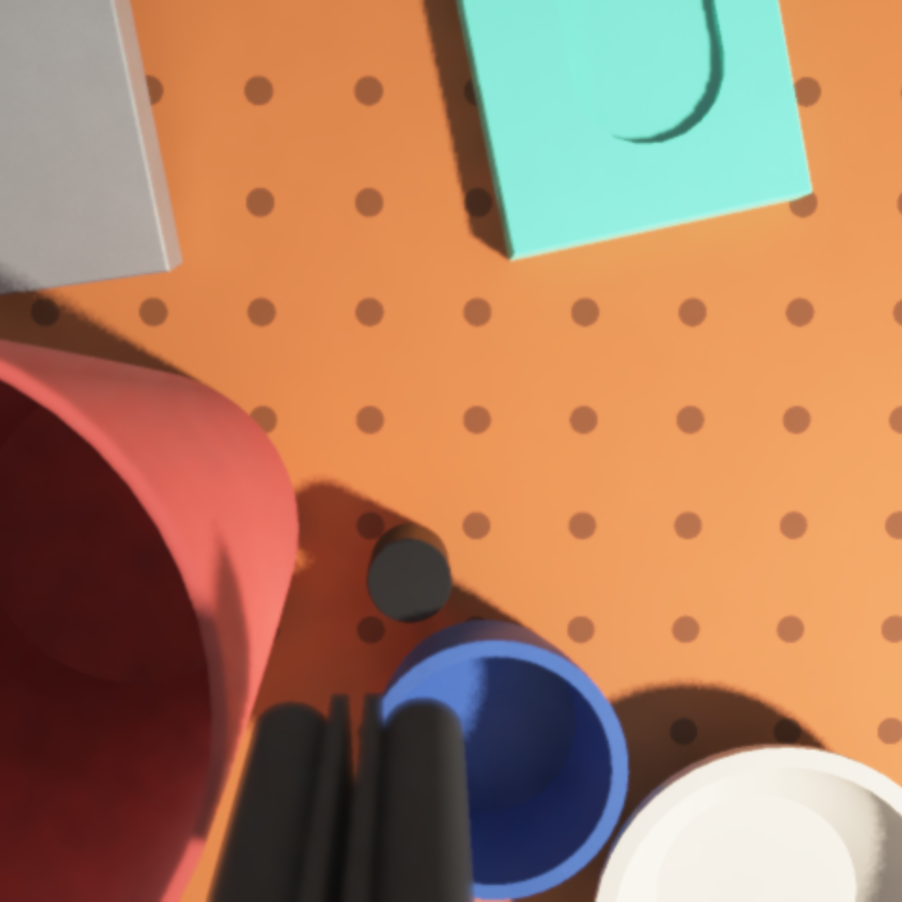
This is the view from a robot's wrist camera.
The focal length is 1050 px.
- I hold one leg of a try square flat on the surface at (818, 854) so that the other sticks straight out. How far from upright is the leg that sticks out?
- around 0°
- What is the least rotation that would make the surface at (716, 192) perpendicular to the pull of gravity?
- around 0°
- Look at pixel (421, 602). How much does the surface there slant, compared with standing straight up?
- around 90°
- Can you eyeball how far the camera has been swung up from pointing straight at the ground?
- around 5°
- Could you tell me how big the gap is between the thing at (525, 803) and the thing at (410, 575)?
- around 0.006 m
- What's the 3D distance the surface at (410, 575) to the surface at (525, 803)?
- around 0.072 m
